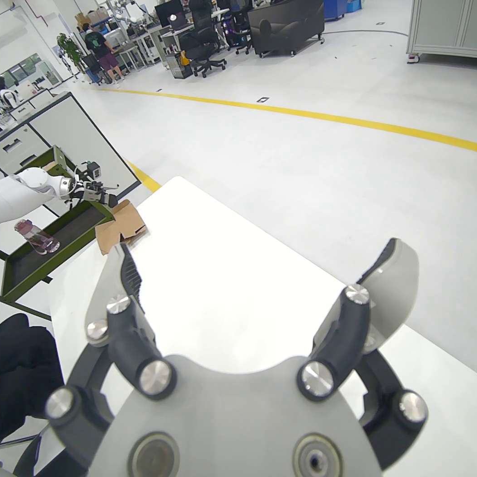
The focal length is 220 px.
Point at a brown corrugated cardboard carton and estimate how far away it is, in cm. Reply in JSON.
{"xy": [128, 224], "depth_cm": 70.6}
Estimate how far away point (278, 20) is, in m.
3.047
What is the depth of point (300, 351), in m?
0.378
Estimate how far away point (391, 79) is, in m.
2.094
